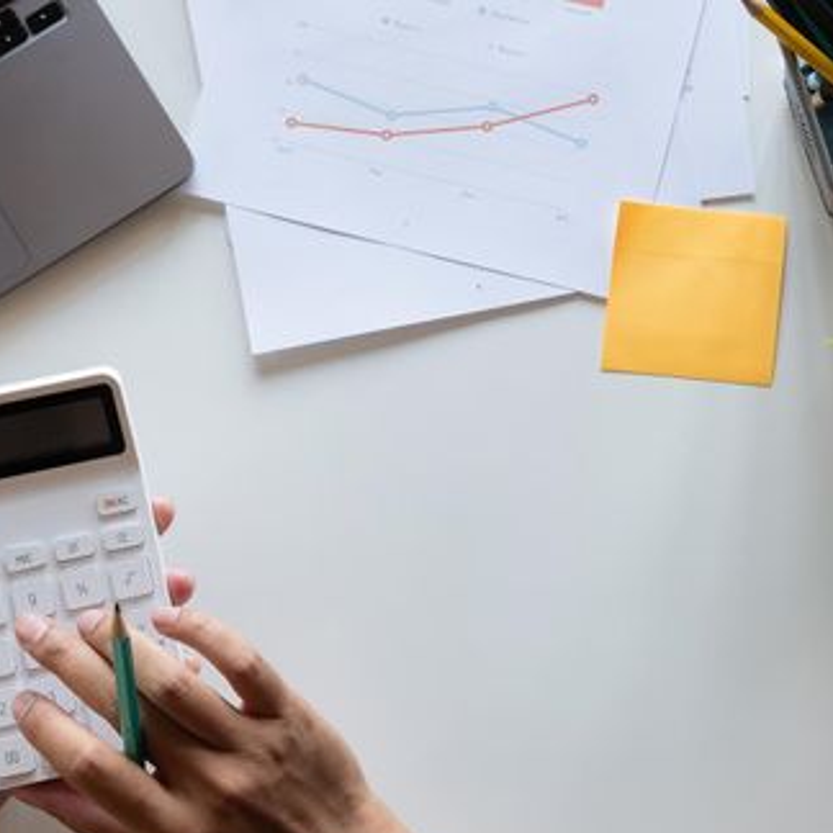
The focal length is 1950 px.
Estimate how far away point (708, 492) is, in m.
0.865
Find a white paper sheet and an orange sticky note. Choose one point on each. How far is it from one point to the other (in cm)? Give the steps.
White paper sheet: pixel (350, 284), depth ≈ 86.4 cm
Orange sticky note: pixel (695, 294), depth ≈ 87.2 cm
Offset in the image plane ≈ 15.4 cm
Depth offset = 87.2 − 86.4 = 0.8 cm
Total distance = √(offset in the image plane² + depth offset²) = √(15.4² + 0.8²) = 15.4 cm
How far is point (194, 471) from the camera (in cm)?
85.6
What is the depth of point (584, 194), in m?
0.872
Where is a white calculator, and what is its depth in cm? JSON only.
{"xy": [6, 551], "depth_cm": 78.2}
